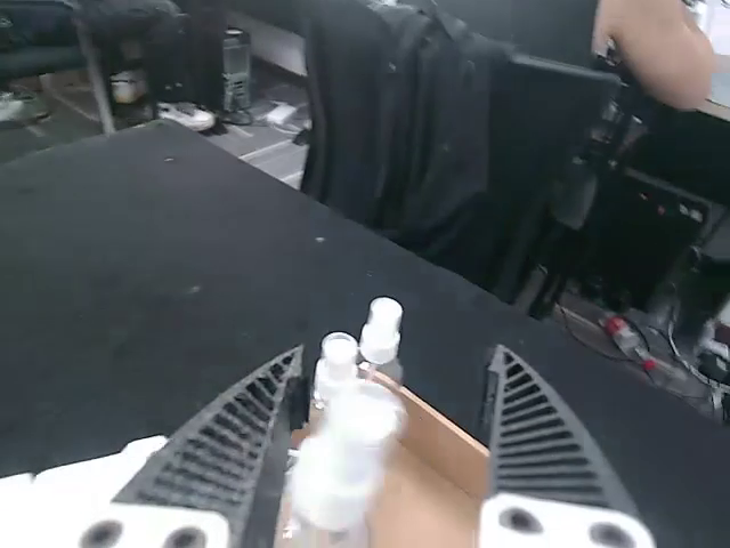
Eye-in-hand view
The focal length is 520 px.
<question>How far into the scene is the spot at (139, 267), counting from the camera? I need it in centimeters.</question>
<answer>~50.1 cm</answer>
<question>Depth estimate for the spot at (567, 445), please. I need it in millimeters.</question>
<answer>~88 mm</answer>
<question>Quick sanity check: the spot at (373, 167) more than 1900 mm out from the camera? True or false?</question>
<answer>false</answer>
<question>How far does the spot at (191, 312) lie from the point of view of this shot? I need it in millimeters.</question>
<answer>~464 mm</answer>
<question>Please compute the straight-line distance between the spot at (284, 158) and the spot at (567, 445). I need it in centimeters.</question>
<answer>~200.5 cm</answer>
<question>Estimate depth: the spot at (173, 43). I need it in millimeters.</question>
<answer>~2048 mm</answer>
